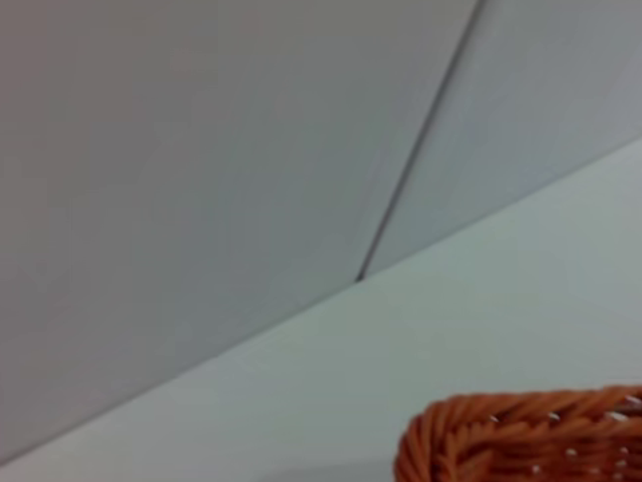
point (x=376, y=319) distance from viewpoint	15 in
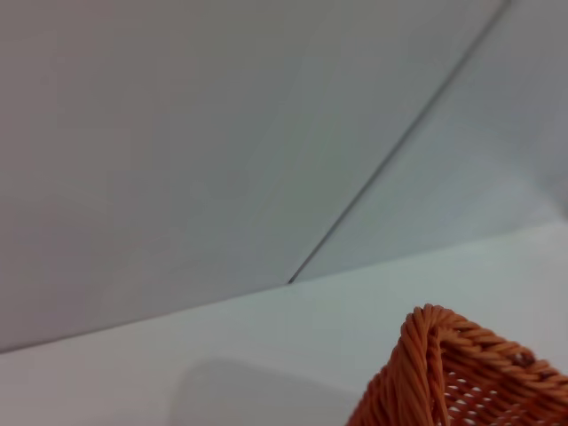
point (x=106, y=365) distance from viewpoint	12 in
